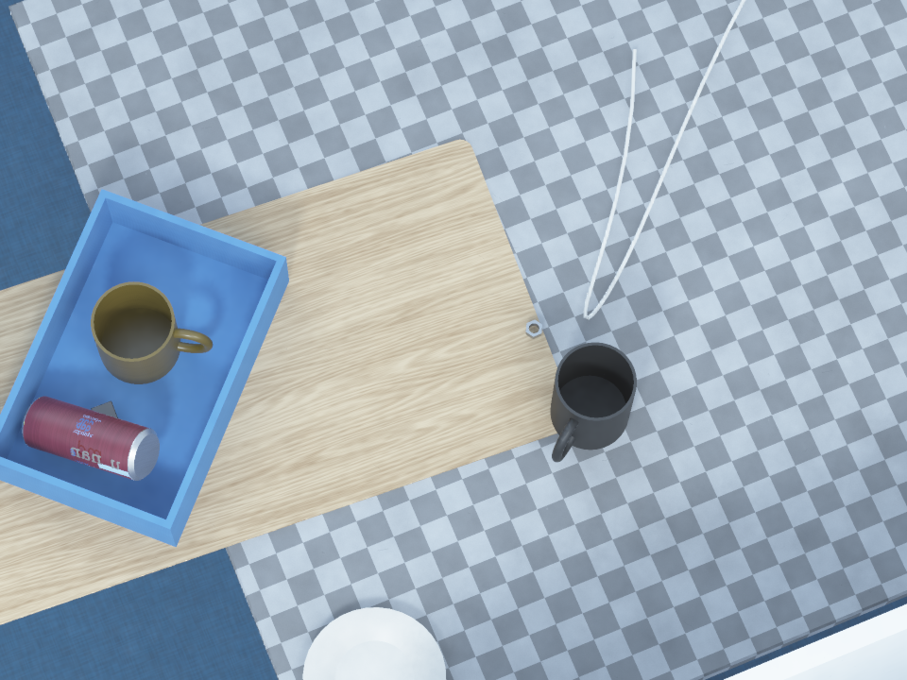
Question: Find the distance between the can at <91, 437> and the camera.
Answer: 287 centimetres.

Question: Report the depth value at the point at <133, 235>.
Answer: 301 centimetres.

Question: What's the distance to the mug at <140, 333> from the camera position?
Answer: 297 centimetres.

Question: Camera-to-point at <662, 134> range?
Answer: 306 centimetres.

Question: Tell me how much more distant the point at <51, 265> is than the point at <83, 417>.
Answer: 88 centimetres.

